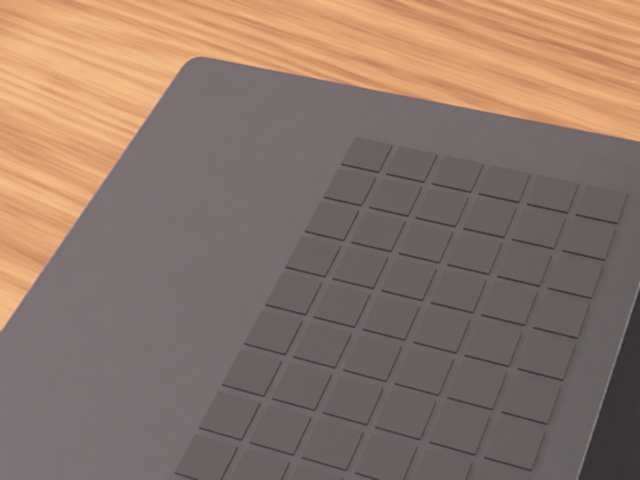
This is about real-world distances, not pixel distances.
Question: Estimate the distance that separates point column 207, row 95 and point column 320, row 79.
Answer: 4.8 centimeters or so.

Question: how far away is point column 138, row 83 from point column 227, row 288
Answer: approx 14.5 centimeters

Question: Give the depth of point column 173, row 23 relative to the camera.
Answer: I'd estimate 64.6 centimeters.

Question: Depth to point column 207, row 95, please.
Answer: The depth is 58.9 centimeters.

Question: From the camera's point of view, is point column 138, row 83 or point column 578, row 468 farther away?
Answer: Point column 138, row 83.

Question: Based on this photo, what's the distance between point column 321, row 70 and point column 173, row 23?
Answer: approx 8.1 centimeters

